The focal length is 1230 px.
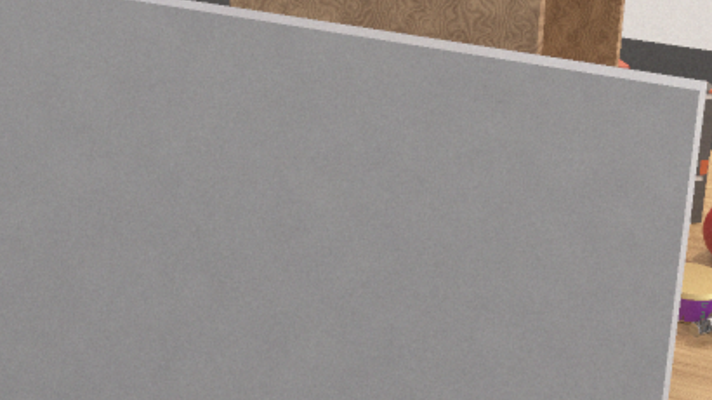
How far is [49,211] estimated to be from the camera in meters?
0.91

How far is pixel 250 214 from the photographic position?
82.5cm

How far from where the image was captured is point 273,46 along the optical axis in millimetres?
773

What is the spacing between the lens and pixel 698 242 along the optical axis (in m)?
1.44

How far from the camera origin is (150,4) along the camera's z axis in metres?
0.81

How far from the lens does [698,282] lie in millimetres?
1260

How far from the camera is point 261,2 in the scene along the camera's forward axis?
3.600 ft

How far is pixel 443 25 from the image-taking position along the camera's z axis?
101.6cm
